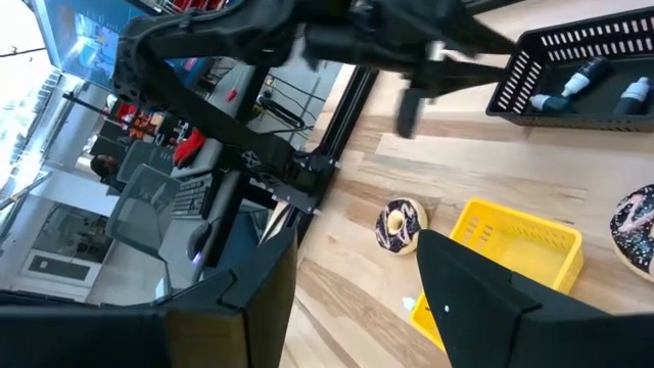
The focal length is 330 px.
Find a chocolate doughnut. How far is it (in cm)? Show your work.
Pixel: (403, 216)
Endpoints: (389, 250), (412, 200)
Size in the image = sqrt((412 - 389)^2 + (250 - 200)^2) = 55 px
Real size ≈ 7.7 cm
Depth = focal length * real size / size in the image = 330 * 7.7 / 55 = 46.2 cm
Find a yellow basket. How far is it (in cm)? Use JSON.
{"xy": [521, 240], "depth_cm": 35.7}
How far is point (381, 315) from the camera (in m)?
0.465
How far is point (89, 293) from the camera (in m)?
4.087
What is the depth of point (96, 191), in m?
4.027
